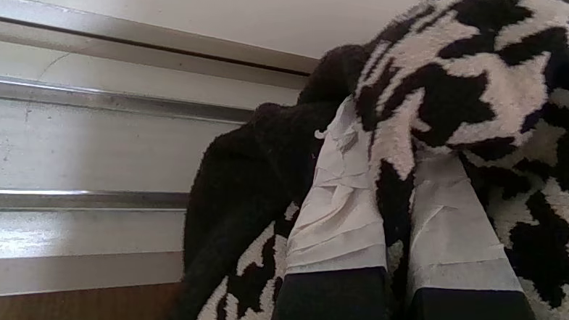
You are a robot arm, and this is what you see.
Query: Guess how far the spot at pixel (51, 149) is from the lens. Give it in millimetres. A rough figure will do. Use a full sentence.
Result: The camera is separated from the spot at pixel (51, 149) by 196 mm.
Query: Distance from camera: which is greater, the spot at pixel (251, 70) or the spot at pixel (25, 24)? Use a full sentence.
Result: In this photo, of the spot at pixel (251, 70) and the spot at pixel (25, 24), the more distant one is the spot at pixel (251, 70).
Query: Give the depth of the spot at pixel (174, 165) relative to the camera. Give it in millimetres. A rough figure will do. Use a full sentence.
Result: In camera coordinates, the spot at pixel (174, 165) has a depth of 217 mm.
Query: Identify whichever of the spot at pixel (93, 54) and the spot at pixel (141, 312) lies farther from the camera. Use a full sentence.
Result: Of the spot at pixel (93, 54) and the spot at pixel (141, 312), the more distant from the viewpoint is the spot at pixel (141, 312).
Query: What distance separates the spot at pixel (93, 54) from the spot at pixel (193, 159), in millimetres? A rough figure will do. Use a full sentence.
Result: The 3D distance between the spot at pixel (93, 54) and the spot at pixel (193, 159) comes to 61 mm.
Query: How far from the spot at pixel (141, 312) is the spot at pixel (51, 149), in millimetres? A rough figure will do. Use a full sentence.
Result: A string stretched from the spot at pixel (51, 149) to the spot at pixel (141, 312) would measure 99 mm.
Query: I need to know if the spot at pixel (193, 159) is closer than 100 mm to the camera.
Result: no
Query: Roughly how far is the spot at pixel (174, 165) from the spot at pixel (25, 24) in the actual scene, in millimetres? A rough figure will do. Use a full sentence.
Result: The real-world distance between the spot at pixel (174, 165) and the spot at pixel (25, 24) is approximately 81 mm.
